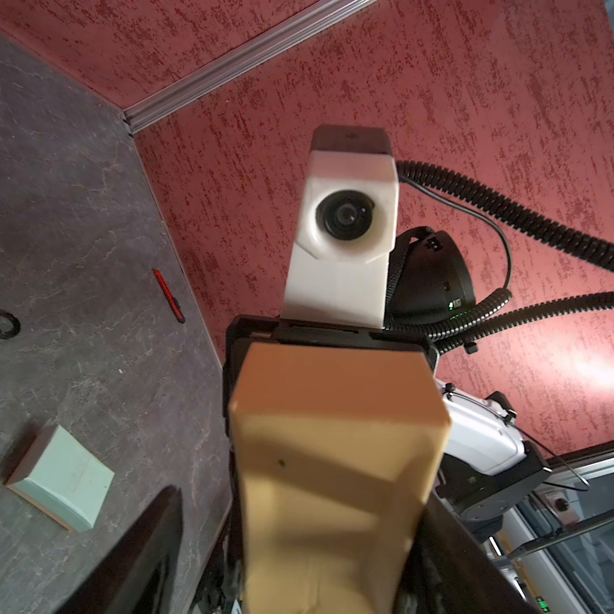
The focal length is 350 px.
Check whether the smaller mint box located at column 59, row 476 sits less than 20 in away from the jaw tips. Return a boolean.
True
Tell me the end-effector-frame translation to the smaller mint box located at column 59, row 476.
Left: 7.9 in, down: 6.7 in, forward: 5.5 in
